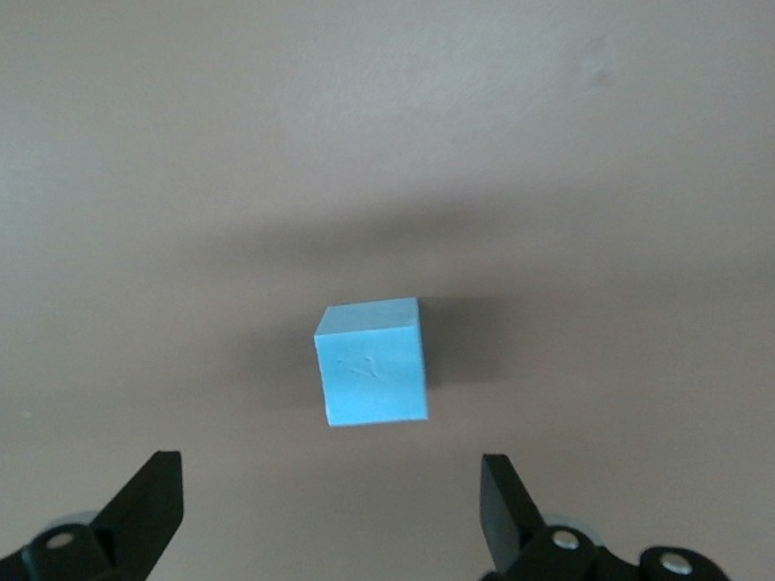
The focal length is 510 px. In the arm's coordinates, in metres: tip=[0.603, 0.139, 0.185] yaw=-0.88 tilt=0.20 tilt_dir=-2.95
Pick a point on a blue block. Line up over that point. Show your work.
Blue block: pixel (373, 363)
Spot straight below the gripper: (377, 287)
Offset right in the picture ≈ 0.001 m
Offset up in the picture ≈ -0.028 m
Picture right, in the arm's axes = (cos(yaw), sin(yaw)) = (cos(-0.88), sin(-0.88)) = (0.637, -0.771)
Picture up, in the arm's axes = (-sin(yaw), cos(yaw)) = (0.771, 0.637)
Move = offset right · picture right + offset up · picture up = 0.001 · (0.637, -0.771) + (-0.028) · (0.771, 0.637) = (-0.021, -0.019) m
Target = tip + move = (0.603, 0.139) + (-0.021, -0.019) = (0.582, 0.120) m
Distance to move = √((-0.021)² + (-0.019)²) = 0.028 m
Lined up before the move (within 0.02 m)? 0.028 ≥ 0.02, so no
